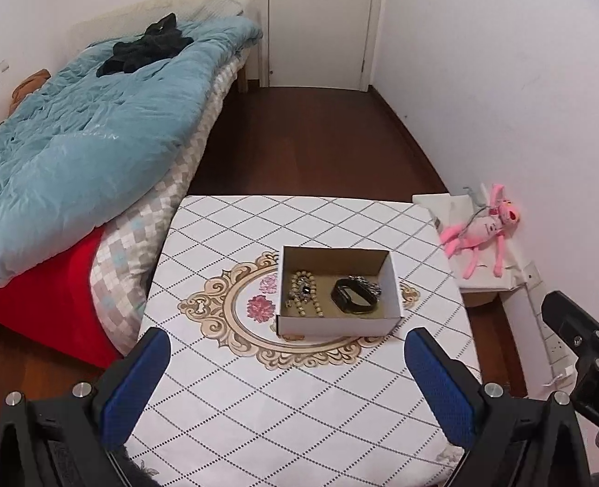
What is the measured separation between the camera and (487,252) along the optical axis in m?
0.875

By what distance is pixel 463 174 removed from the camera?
3.648 feet

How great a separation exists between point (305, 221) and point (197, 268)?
0.756 ft

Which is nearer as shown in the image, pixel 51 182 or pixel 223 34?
pixel 51 182

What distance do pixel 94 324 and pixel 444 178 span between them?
1498mm

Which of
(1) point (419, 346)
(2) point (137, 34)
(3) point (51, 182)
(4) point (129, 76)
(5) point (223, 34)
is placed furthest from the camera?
(2) point (137, 34)

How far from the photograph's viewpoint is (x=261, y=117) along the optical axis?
1.766 m

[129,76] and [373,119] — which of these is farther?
[373,119]

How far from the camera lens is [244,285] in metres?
0.469

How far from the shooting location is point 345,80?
6.992 feet

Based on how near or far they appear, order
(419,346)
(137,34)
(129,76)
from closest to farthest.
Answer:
(419,346) → (129,76) → (137,34)

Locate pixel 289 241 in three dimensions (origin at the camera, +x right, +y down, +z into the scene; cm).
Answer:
(-1.8, -0.3, 53.6)

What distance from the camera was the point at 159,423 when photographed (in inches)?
12.17

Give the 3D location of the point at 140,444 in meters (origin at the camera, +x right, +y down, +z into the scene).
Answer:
(-0.222, 0.287, 0.282)

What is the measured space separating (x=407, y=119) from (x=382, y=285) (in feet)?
5.091

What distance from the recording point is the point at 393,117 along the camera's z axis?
5.987ft

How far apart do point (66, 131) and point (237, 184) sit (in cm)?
82.3

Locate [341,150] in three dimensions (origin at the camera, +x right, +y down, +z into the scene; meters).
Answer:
(0.244, -0.529, 1.559)

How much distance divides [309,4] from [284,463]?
2448 millimetres

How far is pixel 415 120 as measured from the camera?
4.971ft

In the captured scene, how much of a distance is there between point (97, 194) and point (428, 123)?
1561 millimetres

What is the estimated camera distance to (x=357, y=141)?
5.398 ft

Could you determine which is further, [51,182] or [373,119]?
[373,119]
